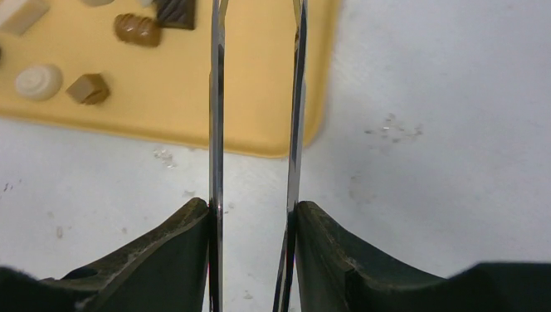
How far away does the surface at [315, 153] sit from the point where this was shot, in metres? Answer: 0.265 metres
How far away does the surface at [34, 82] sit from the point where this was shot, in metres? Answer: 0.268 metres
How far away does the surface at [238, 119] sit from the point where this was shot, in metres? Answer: 0.266 metres
